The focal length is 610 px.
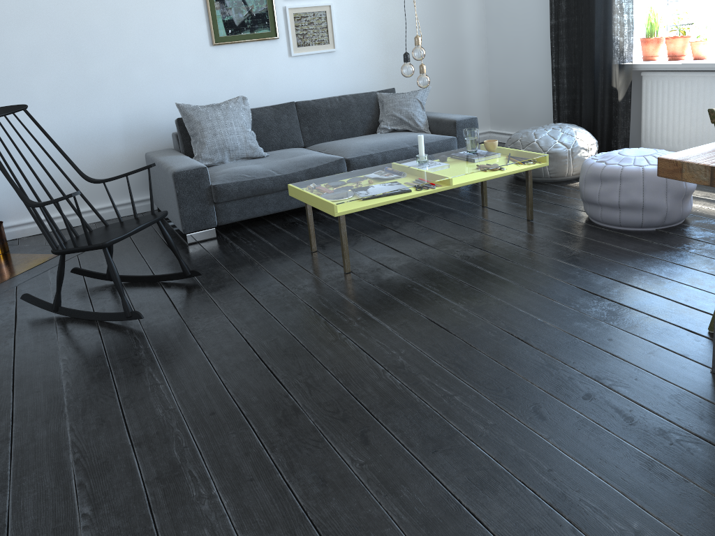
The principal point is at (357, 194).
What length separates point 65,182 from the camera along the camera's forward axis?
14.9 ft

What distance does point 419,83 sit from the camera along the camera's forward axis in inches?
133

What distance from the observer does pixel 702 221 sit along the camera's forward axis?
134 inches

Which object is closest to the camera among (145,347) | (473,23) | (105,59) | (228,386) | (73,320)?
(228,386)

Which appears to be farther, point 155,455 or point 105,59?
point 105,59

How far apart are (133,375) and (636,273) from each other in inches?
87.1

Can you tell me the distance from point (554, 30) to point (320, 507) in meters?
4.52

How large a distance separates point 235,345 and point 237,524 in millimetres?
991

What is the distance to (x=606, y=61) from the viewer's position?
4.76 meters

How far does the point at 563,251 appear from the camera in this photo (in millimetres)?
3173

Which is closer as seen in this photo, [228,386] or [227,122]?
[228,386]

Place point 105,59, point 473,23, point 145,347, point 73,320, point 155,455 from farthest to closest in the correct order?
point 473,23 > point 105,59 > point 73,320 > point 145,347 > point 155,455

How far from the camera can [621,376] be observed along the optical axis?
2037 millimetres

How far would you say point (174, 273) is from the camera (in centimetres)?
327

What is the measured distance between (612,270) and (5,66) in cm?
406

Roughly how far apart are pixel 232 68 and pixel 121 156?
1118 mm

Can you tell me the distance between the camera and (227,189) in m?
3.91

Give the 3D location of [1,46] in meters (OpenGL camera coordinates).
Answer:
(-2.44, 1.02, -4.21)

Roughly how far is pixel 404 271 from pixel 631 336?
114 cm

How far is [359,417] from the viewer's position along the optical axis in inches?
77.1

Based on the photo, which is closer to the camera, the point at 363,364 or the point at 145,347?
the point at 363,364

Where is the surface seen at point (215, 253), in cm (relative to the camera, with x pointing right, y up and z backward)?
(-85, -35, -368)

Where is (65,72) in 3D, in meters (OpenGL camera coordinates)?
(-2.10, 0.88, -4.43)
